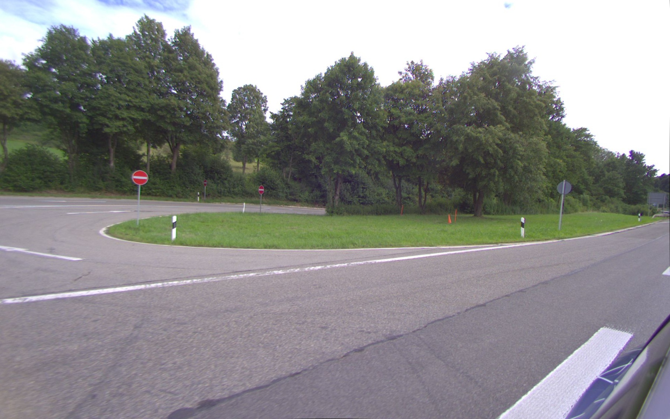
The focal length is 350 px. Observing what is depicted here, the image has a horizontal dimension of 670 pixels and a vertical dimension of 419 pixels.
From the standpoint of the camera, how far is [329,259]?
9229 millimetres

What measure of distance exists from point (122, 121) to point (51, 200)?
9671 millimetres

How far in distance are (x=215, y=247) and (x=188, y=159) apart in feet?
107

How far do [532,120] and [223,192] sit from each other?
33.8 meters

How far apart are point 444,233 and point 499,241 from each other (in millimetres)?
3118

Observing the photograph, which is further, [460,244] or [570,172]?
[570,172]

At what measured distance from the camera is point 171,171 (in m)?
39.9

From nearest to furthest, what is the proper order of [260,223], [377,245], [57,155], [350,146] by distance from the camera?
[377,245] → [260,223] → [350,146] → [57,155]

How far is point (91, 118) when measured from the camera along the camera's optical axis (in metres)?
32.6

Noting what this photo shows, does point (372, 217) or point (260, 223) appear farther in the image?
point (372, 217)

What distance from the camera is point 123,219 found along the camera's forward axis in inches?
830

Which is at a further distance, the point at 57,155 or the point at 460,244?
the point at 57,155

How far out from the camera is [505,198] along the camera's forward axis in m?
47.5

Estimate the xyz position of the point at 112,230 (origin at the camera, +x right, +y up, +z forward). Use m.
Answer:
(-10.58, -1.15, 16.81)

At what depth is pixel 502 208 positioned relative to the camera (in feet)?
139

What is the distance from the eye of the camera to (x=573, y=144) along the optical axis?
4637 centimetres

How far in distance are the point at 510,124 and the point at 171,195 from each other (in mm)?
34890

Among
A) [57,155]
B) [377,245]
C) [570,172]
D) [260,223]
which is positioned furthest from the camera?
[570,172]

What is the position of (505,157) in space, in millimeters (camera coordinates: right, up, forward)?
(14038, 3661, 27815)

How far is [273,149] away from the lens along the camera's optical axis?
173 ft

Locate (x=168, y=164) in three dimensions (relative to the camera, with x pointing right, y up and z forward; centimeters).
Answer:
(-1881, 457, 4015)

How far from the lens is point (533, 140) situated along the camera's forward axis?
28.0 metres

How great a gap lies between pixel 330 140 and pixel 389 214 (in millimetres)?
9497
